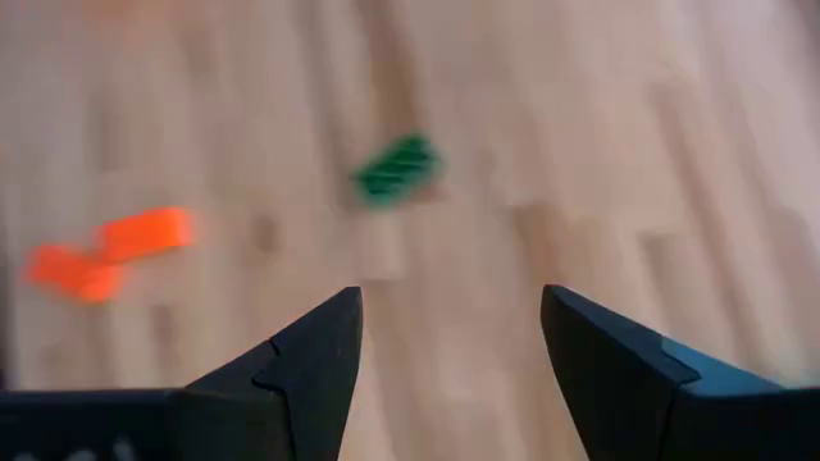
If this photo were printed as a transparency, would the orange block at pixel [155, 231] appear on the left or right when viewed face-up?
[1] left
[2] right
1
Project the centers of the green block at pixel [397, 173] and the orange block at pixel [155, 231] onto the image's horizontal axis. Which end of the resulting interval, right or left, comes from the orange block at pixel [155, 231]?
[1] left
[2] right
1
